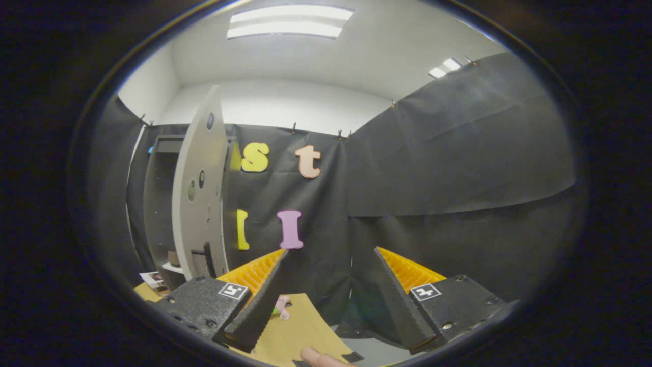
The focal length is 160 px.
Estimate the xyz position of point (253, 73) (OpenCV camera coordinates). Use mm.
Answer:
(-978, -1621, 1399)

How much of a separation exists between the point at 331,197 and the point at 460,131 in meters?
0.948

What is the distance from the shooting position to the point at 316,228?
1.098m

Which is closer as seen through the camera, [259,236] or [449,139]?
[449,139]

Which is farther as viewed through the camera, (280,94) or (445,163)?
(280,94)

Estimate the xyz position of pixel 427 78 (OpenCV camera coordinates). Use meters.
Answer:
(1.330, -1.681, 1.446)

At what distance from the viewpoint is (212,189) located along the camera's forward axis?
1.179 feet

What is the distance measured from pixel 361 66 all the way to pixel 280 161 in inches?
66.88

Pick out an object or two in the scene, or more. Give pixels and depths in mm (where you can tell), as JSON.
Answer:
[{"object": "black cloth wall", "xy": [459, 152], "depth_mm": 455}, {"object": "open cabinet door", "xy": [199, 193]}]

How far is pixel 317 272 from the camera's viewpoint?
3.342 ft

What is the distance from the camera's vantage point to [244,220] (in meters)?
0.934

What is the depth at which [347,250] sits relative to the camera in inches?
43.93

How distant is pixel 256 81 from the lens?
4.671 ft

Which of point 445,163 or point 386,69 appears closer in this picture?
point 445,163

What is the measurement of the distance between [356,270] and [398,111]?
1.203 metres

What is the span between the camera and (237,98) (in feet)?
4.286

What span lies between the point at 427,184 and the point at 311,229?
31.73 inches

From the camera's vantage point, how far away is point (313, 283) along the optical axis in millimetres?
987
